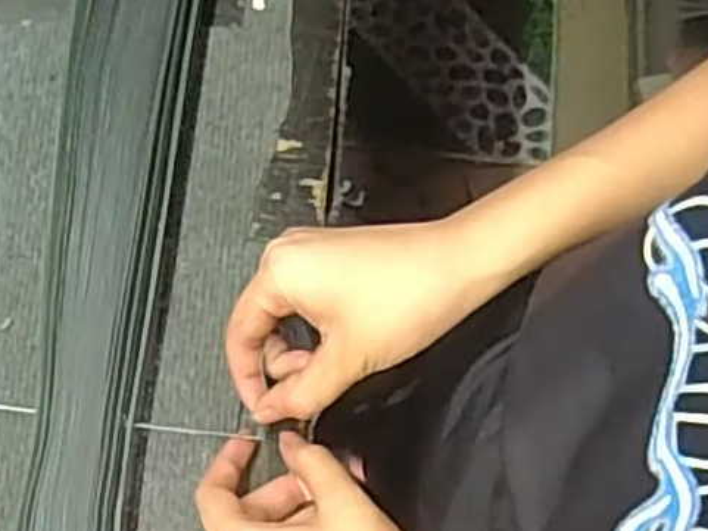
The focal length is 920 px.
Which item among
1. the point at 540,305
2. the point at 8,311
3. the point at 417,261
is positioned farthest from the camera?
the point at 8,311

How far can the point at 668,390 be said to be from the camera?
0.287 metres

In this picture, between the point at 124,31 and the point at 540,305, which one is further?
the point at 124,31

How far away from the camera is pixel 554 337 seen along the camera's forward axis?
1.124 ft

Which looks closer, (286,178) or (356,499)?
(356,499)

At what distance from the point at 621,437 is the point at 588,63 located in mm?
1484

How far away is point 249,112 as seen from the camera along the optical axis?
48.5 cm

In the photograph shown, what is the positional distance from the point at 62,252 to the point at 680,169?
0.879 feet

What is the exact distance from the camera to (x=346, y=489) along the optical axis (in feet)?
1.228

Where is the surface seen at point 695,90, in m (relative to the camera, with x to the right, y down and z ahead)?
(0.136, -0.069, 0.411)

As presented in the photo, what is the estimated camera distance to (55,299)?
0.418 metres

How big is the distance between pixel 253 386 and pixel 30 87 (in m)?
0.202

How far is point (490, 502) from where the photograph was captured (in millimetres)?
384

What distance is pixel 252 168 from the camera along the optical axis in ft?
1.559

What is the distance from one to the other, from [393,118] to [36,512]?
51.50 inches

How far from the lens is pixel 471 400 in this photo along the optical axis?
0.418 metres

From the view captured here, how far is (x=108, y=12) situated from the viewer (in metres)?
0.467

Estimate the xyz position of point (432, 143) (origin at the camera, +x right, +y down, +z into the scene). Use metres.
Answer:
(0.124, -0.203, 1.627)

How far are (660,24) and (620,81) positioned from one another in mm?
234

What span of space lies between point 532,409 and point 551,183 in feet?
0.336

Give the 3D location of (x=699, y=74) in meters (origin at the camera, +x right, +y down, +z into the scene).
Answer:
(0.140, -0.077, 0.419)

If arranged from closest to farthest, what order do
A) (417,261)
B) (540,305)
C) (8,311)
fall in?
1. (540,305)
2. (417,261)
3. (8,311)
